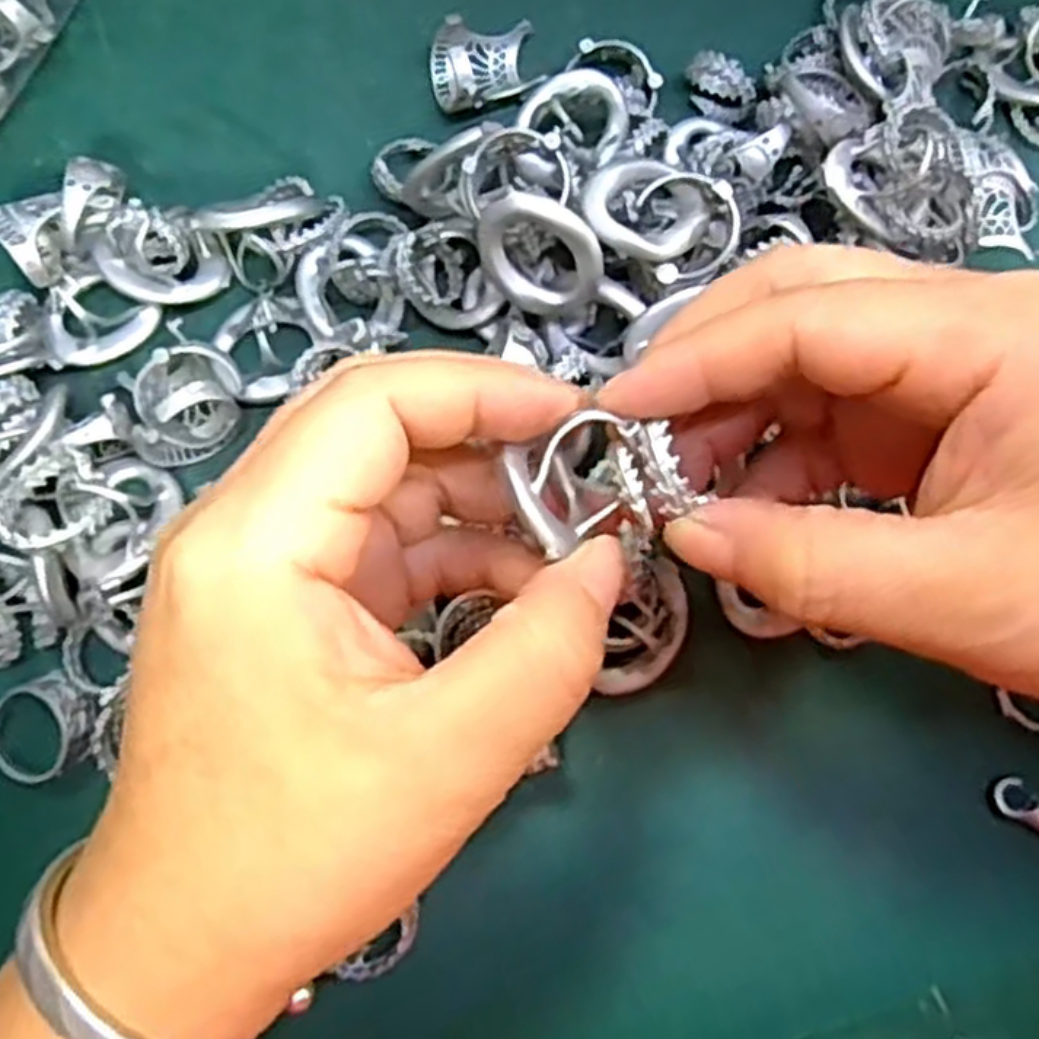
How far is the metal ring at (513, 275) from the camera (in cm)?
25.4
